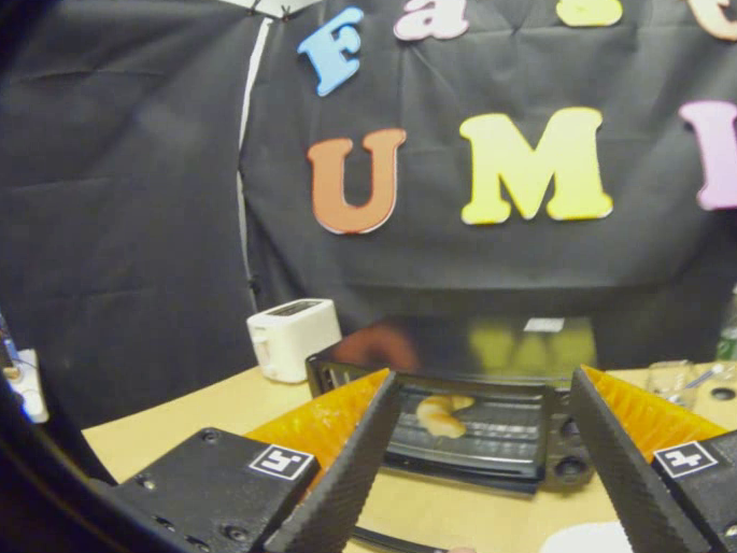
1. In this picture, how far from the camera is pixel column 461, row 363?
0.357 m
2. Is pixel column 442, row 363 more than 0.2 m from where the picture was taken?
yes
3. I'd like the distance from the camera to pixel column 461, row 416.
0.461 m
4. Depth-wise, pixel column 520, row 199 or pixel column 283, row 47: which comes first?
pixel column 520, row 199
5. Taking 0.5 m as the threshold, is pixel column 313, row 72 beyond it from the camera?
yes
